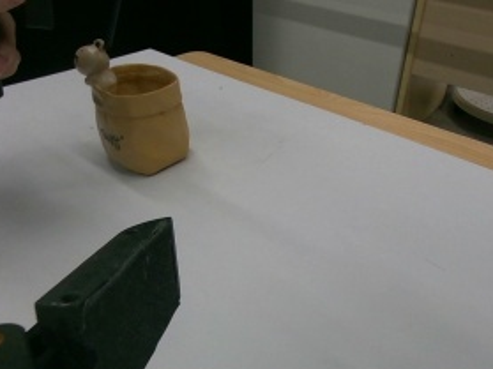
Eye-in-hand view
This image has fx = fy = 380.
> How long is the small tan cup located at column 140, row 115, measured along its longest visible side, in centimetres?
About 10.5 cm
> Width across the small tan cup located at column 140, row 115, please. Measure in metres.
About 0.075 m
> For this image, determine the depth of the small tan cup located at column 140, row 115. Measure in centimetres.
About 31.4 cm
